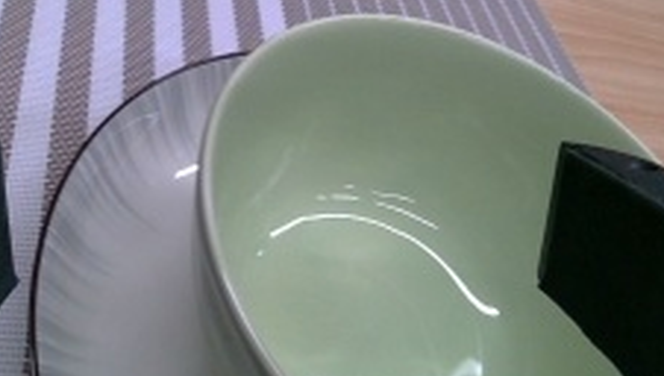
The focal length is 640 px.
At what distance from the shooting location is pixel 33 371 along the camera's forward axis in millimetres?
123

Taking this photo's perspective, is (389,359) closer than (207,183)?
No

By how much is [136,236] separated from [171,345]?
3.1 centimetres

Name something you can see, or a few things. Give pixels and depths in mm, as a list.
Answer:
- pale green bowl [392,257]: 206 mm
- white plate [113,359]: 150 mm

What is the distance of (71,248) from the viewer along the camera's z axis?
14.9 cm

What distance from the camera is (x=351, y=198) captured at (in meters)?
0.20

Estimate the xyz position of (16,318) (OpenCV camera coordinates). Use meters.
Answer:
(-0.081, 0.034, 0.156)

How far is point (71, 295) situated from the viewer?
14.5cm

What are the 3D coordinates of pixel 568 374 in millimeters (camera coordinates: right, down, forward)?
(59, 47, 179)

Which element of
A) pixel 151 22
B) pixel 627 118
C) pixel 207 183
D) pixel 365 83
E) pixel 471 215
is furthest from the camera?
pixel 627 118

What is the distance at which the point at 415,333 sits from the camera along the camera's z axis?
7.74 inches

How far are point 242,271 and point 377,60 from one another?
0.229ft

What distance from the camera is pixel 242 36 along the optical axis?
0.824 ft

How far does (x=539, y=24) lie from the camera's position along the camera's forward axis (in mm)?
343

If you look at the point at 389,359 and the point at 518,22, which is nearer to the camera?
the point at 389,359

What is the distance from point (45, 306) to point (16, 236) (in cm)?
4.5

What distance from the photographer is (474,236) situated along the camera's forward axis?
7.85 inches

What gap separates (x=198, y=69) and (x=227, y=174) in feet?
0.18
